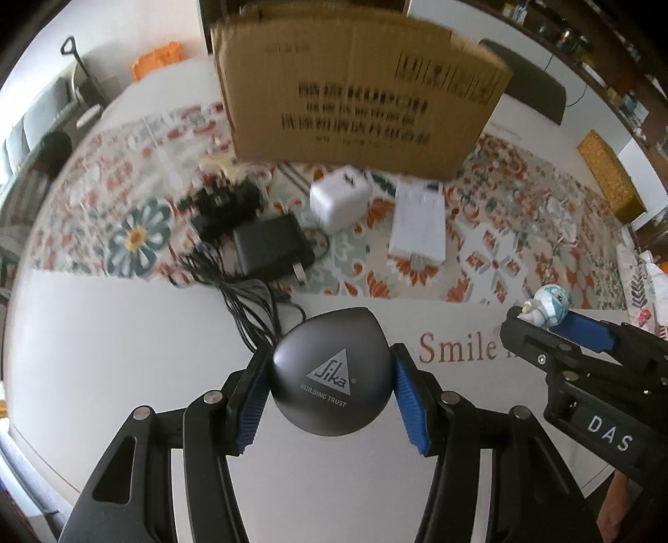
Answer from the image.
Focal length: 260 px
**Question:** Need the closer of the point at (496, 391) and the point at (434, 429) to the camera.
**Answer:** the point at (434, 429)

**Question:** Need the closer of the white plug cube @ (340, 198) and the flat white charger @ (417, 223) to the camera.
**Answer:** the white plug cube

**Question:** Need the closer of the cardboard box @ (355, 87) and the dark grey rounded Sika gadget @ (331, 371) to the camera.
**Answer:** the dark grey rounded Sika gadget

